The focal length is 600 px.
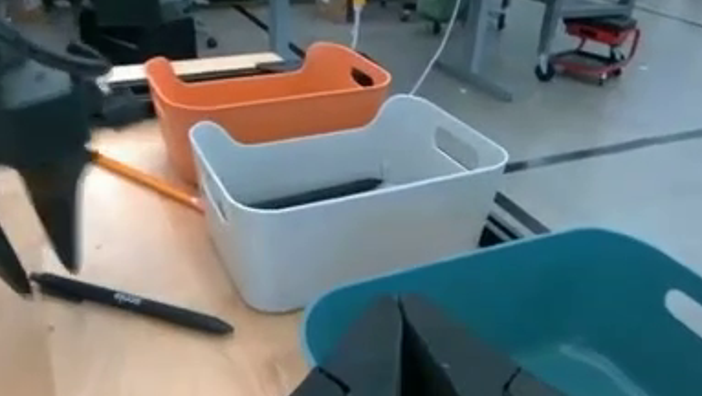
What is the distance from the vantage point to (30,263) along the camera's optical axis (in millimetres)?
401

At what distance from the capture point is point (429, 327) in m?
0.089

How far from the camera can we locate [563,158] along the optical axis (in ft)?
8.314

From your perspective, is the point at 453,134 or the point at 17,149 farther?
the point at 453,134

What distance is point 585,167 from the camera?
2478mm

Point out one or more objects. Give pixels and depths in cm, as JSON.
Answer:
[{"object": "teal bin", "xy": [609, 340], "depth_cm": 34.1}, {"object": "orange pencil", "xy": [143, 175], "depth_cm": 50.7}]

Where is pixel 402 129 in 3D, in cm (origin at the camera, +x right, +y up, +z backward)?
(4.0, 5.4, -47.4)

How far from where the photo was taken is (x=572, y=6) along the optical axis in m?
3.529

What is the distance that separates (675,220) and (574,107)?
106.6cm

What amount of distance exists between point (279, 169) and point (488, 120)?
8.353 ft

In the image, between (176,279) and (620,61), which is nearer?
(176,279)

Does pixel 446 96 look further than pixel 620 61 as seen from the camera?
No

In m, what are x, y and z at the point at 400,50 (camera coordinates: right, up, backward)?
(0.295, 0.883, -3.601)

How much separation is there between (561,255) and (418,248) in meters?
0.083

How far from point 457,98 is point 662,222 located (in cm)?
125.6

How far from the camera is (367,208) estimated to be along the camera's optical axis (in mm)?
331

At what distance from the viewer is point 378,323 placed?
0.090m

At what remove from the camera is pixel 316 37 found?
3.460 meters
